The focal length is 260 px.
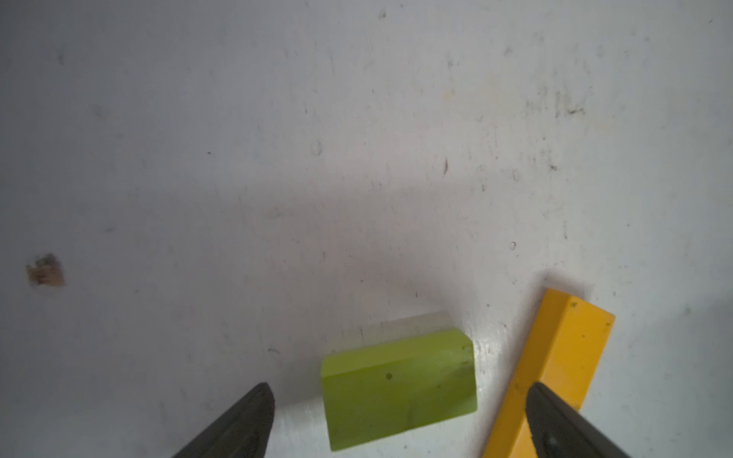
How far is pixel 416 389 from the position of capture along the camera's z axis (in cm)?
10.0

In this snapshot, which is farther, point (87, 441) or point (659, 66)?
point (659, 66)

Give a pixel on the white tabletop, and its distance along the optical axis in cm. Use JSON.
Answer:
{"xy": [277, 158], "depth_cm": 9.6}

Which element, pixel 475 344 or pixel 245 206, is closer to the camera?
pixel 245 206

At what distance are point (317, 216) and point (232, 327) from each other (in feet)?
0.168

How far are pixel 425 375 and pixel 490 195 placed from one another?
77 mm

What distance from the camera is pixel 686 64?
13.1cm

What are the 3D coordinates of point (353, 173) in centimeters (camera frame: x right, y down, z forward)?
(-1.3, -2.6, 10.1)

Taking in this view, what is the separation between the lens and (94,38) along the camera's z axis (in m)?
0.082

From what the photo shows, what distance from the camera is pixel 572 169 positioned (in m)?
0.122

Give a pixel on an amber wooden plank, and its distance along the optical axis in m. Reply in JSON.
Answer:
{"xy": [563, 356], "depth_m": 0.115}

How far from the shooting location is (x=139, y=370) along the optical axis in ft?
0.303

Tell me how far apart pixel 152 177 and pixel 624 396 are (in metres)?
0.240

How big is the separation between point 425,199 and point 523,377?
0.302 ft

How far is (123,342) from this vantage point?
0.091 metres

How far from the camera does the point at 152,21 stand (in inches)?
3.36

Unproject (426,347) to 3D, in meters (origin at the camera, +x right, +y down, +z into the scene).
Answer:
(0.016, 0.040, 0.104)

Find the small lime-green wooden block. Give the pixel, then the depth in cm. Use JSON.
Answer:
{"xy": [396, 381], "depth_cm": 9.8}

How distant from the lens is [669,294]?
5.53 inches
